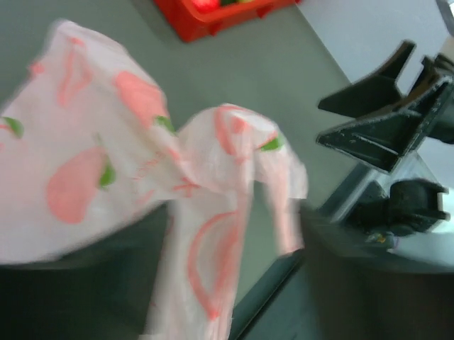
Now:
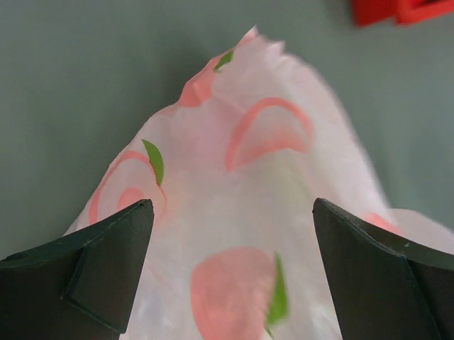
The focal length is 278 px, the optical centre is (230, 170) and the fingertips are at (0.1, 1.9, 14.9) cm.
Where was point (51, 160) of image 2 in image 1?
out of view
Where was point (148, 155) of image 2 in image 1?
[9, 124]
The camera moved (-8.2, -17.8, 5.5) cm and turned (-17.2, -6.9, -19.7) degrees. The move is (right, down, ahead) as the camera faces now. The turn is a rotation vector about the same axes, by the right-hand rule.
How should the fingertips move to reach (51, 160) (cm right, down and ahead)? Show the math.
In image 1: out of view, so can't triangulate
Estimated depth ~ 24.7 cm
Right of the camera ~ -16.1 cm
Down from the camera ~ -0.9 cm
From the fingertips = (right, down, depth) - fingertips = (-16.1, -0.9, 24.7) - (0.1, 1.9, 14.9) = (-16.2, -2.8, 9.8) cm
Between the fingers? no
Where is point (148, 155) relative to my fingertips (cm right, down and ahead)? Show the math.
In image 1: (9, 124)
Lens distortion: small
With the camera's turn undone = (9, 124) rotated by (17.2, 6.9, 19.7) degrees = (76, -33)
Disparity in y = -33 - 155 = -188 px
Pixels from centre = -33 - 170 = -203 px
Depth = (focal length * move down - pixels from centre * move ahead) / disparity = (278 * (-17.8) - (-203) * 5.5) / (-188) = (-4948.4 - (-1116.5)) / (-188) = -3831.9 / (-188) = 20.4 cm
Right of the camera = (x - centre x) * depth / focal length = (148 - 230) * 20.4 / 278 = -6.0 cm
Down from the camera = (y - centre y) * depth / focal length = (155 - 170) * 20.4 / 278 = -1.1 cm
From the fingertips = (right, down, depth) - fingertips = (-6.0, -1.1, 20.4) - (0.1, 1.9, 14.9) = (-6.1, -3.0, 5.5) cm
Between the fingers? no
